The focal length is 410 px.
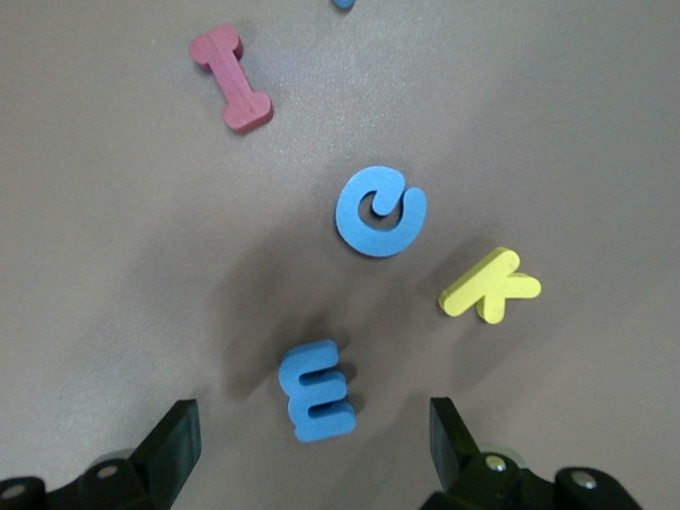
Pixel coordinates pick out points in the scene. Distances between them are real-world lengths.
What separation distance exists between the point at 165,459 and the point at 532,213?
0.151 meters

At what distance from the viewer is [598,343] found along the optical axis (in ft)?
0.541

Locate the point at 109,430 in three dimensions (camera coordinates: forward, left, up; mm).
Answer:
(162, 92, -69)

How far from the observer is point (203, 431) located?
0.538ft

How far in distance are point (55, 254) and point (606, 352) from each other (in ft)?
0.713

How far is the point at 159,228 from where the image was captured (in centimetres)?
15.1

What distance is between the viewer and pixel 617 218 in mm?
157

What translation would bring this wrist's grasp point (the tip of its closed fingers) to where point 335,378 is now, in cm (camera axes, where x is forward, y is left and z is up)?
(-0.7, -0.8, 1.3)

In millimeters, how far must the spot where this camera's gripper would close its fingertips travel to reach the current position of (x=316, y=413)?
4

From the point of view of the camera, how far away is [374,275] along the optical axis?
0.515ft

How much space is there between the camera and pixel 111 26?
13.9 centimetres

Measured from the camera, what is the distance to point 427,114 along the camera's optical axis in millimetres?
148

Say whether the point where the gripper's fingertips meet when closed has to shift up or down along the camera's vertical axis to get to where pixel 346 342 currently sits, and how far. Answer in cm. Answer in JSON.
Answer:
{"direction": "up", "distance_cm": 2.6}

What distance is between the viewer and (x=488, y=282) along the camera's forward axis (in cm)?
15.2

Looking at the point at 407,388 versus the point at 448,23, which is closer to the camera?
the point at 448,23

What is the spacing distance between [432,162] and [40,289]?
153mm

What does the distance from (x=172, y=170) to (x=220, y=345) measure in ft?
0.223

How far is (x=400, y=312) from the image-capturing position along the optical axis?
0.160 meters

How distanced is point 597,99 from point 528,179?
0.038 m

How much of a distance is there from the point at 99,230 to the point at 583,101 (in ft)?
0.604

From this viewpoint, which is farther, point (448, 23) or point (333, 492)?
point (333, 492)

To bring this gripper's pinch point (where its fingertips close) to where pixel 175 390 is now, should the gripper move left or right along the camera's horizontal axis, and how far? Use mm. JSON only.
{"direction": "left", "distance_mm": 55}

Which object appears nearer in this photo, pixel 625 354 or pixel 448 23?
pixel 448 23

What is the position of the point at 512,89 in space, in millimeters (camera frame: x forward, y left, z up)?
(148, -62, 61)

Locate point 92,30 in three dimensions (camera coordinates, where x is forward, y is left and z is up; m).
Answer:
(0.139, 0.085, 0.077)
